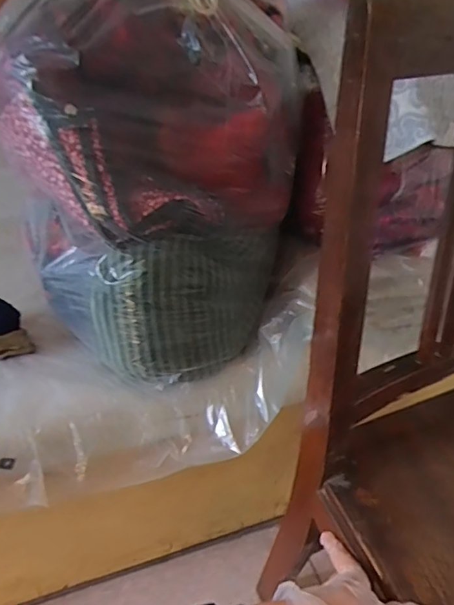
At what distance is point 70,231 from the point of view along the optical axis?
2.008ft

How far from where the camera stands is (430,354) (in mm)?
536

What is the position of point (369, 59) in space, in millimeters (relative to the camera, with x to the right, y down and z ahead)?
(94, -161, 319)

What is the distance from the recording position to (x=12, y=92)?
52.7 cm

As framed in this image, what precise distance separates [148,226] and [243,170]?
138mm

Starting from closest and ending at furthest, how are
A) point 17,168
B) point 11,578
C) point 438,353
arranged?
1. point 438,353
2. point 17,168
3. point 11,578

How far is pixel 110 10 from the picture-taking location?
0.52 meters

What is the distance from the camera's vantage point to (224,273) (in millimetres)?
643

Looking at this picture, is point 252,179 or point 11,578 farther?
point 11,578

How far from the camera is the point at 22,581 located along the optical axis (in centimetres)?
80.0

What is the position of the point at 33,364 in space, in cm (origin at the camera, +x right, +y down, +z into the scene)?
(-26.6, 8.5, 67.9)

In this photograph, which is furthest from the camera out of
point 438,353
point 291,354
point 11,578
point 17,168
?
point 11,578

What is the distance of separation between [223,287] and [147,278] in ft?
0.35

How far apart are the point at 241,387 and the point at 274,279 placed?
0.604 feet

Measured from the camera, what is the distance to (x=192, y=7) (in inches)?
21.49

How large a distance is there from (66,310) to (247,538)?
0.58m

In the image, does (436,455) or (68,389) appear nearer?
(436,455)

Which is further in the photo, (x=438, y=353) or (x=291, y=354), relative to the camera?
(x=291, y=354)

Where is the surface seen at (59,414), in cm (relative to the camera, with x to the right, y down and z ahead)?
(-21.1, 14.0, 61.9)

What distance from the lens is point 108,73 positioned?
1.735 ft

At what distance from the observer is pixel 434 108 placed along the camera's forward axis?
2.097ft

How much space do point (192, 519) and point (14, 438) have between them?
0.38 metres

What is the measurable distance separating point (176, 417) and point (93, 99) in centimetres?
40.1
